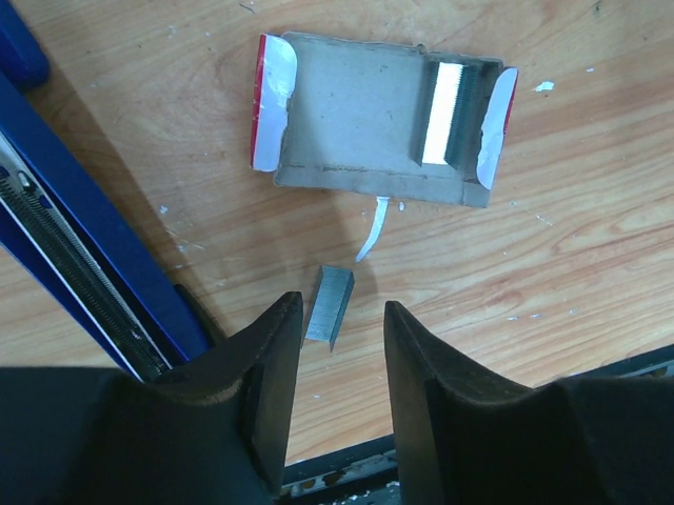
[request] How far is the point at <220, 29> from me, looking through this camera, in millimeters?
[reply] 118
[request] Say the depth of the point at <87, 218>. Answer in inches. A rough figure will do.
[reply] 4
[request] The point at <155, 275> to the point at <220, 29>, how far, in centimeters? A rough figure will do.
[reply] 8
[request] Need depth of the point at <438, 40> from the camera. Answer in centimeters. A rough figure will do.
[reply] 13
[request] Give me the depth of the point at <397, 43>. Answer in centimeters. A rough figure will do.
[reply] 12
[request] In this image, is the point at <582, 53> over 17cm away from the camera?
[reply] no
